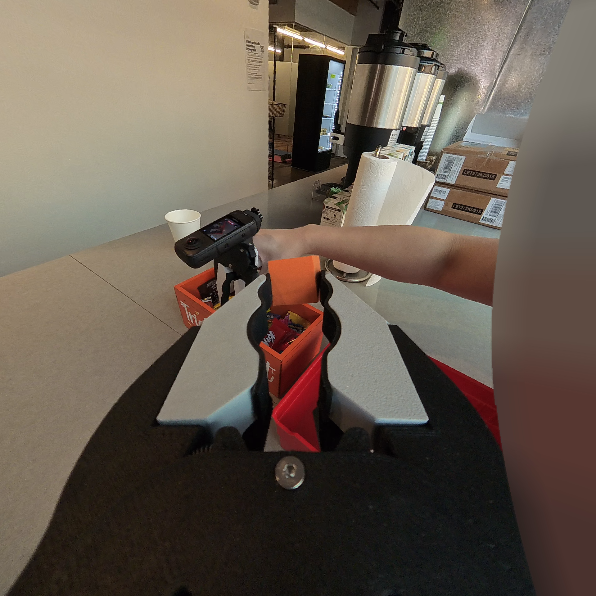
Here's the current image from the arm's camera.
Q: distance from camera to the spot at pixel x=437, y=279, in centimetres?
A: approximately 41.7 cm
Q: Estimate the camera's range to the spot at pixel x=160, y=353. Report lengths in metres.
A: approximately 0.458 m
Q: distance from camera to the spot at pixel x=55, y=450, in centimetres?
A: approximately 33.0 cm
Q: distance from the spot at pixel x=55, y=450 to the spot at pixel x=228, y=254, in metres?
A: approximately 0.348 m
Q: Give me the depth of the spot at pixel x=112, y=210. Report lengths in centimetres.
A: approximately 195.8 cm
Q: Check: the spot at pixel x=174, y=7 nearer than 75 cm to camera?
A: nope
